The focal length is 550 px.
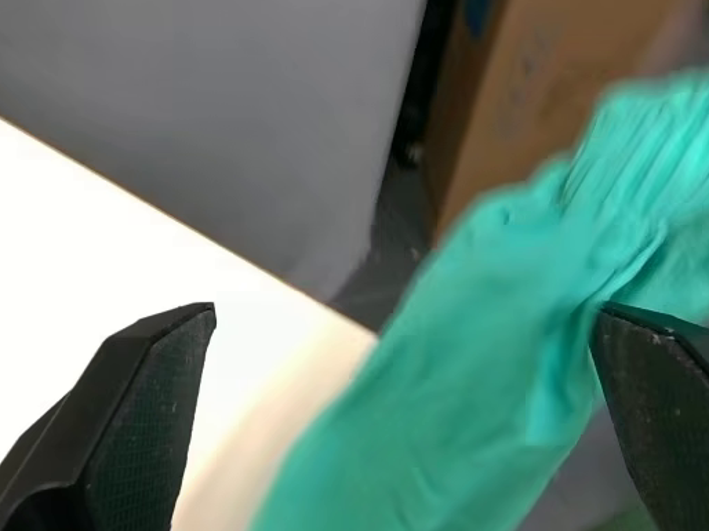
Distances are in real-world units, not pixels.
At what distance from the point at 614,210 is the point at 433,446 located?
0.065 meters

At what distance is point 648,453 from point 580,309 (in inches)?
1.24

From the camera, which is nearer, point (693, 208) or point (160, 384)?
point (160, 384)

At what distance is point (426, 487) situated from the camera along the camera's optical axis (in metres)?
0.128

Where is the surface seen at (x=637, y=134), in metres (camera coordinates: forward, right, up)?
(0.121, 0.063, 0.029)

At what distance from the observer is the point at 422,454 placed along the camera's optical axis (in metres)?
0.126

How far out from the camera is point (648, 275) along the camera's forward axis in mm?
113

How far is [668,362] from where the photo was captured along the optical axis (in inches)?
3.12

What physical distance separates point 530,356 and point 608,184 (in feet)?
0.138

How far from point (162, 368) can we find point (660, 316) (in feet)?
0.259

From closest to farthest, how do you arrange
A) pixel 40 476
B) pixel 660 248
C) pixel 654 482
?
pixel 40 476 < pixel 654 482 < pixel 660 248

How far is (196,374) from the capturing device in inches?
3.75

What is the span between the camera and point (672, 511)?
0.077m

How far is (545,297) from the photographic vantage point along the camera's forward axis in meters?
0.109

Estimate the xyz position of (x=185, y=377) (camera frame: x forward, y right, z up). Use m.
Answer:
(0.088, -0.028, -0.018)

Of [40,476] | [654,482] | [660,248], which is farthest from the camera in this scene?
[660,248]

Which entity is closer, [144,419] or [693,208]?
[144,419]

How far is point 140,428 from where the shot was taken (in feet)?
0.228

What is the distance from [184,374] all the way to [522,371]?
6.5 centimetres

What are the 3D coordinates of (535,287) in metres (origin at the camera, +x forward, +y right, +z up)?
(0.111, 0.037, -0.005)

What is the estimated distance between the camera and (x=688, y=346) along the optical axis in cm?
7.6

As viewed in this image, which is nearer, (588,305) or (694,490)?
(694,490)

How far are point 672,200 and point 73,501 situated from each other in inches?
4.81
